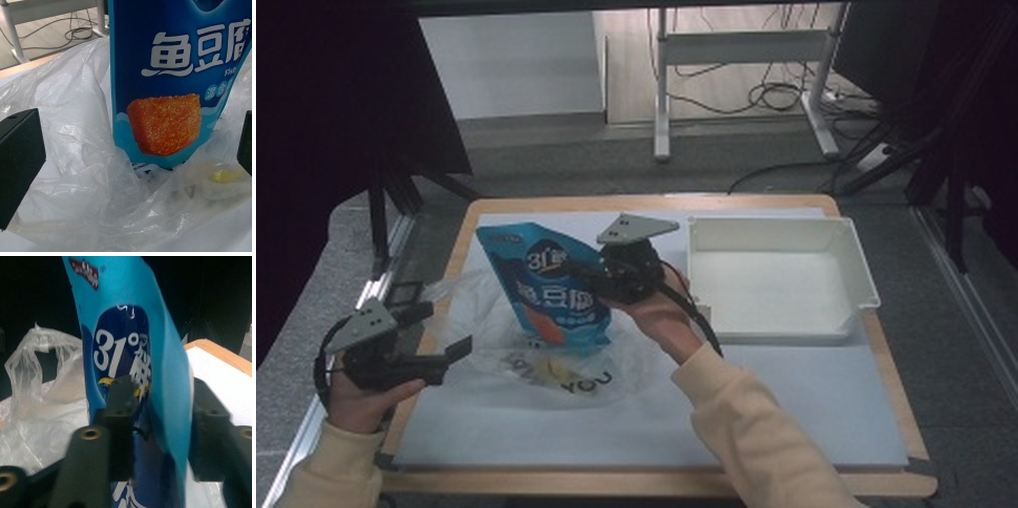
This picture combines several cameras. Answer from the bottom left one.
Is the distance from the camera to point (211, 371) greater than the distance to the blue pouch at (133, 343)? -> yes
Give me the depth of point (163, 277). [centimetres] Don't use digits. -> one hundred twenty-nine centimetres
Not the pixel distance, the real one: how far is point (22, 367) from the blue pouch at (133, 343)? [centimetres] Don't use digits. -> twenty-one centimetres
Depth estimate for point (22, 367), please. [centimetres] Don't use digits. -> twenty-eight centimetres
